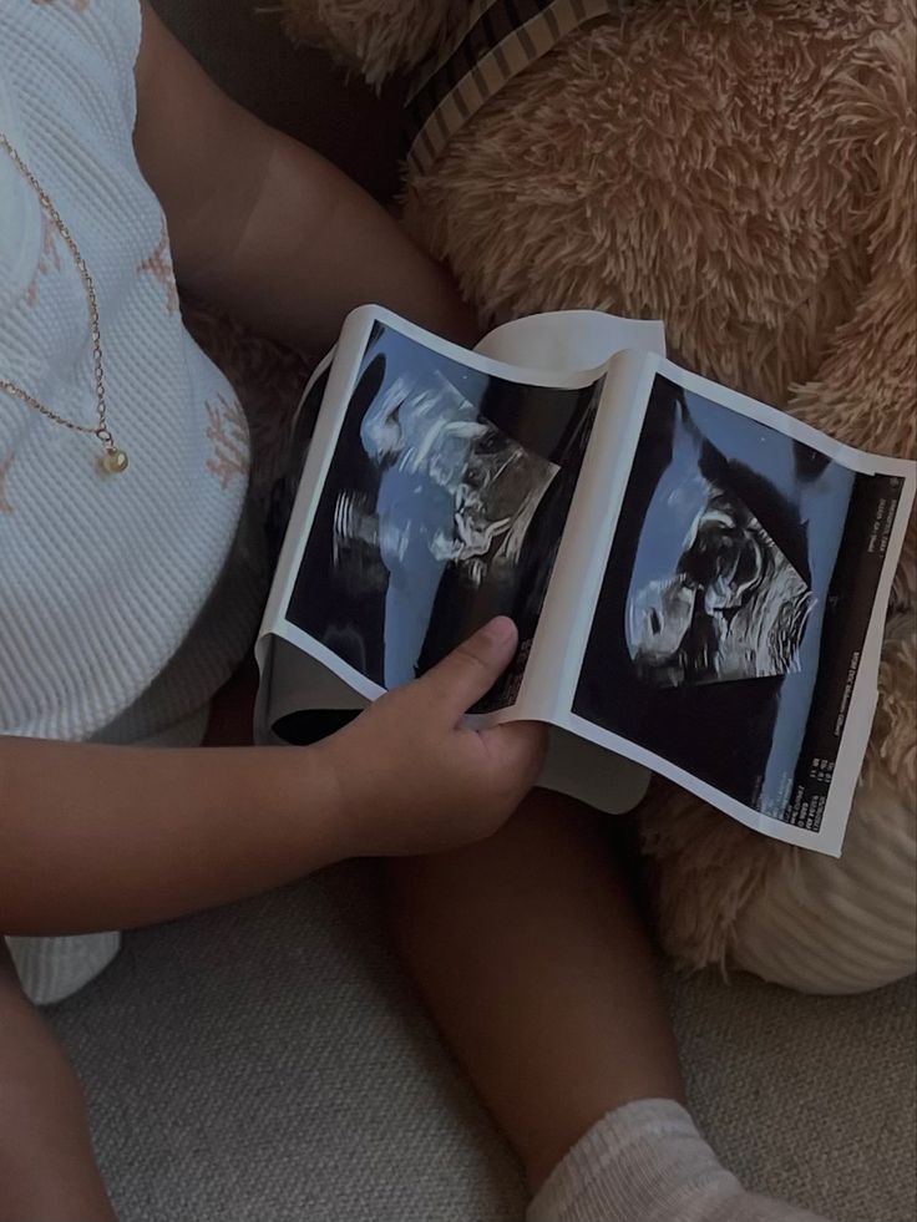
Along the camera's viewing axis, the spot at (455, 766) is 517 mm out.
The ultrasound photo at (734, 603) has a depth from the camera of 541 mm.
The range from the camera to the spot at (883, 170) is 529 mm.
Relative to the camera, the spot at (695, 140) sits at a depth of 536 mm.
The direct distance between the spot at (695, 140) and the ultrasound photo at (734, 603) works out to 126 mm.
